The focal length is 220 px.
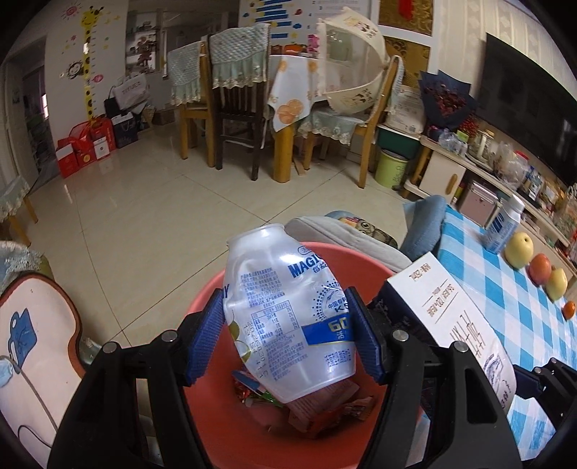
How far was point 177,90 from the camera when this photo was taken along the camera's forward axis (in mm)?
1111

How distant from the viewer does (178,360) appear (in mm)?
64

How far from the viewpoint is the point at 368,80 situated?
3.131 ft

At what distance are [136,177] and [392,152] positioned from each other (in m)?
1.879

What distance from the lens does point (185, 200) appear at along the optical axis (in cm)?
115.8

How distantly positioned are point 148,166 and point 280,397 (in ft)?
6.368

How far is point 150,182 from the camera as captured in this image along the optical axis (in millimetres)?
1307

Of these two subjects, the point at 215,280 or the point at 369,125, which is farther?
the point at 369,125

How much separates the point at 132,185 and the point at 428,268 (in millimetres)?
1696

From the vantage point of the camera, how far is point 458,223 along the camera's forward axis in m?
0.390

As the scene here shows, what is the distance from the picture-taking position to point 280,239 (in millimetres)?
118

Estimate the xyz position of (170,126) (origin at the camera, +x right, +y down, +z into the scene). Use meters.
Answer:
(-1.531, -1.457, 2.414)

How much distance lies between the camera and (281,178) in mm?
1337

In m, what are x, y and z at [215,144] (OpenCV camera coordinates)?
(-0.467, -0.612, 1.351)

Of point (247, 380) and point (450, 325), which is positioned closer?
point (450, 325)

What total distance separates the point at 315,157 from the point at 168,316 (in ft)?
5.057

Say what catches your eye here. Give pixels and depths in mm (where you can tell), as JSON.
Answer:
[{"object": "pink trash bin", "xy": [260, 433]}, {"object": "crushed white plastic bottle", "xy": [289, 318], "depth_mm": 99}, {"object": "dining table", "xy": [289, 90], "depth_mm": 952}]

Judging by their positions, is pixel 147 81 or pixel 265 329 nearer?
pixel 265 329
